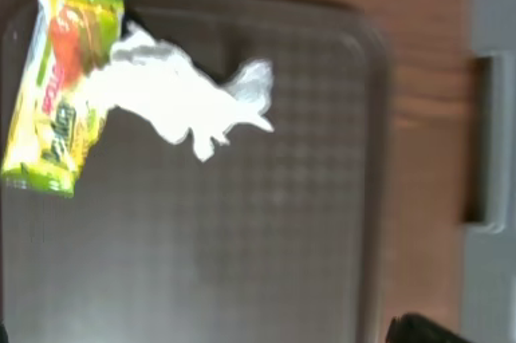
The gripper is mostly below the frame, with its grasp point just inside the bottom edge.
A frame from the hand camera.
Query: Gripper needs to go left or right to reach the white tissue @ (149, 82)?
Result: left
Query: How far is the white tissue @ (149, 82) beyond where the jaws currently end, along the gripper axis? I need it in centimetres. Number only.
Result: 20.7
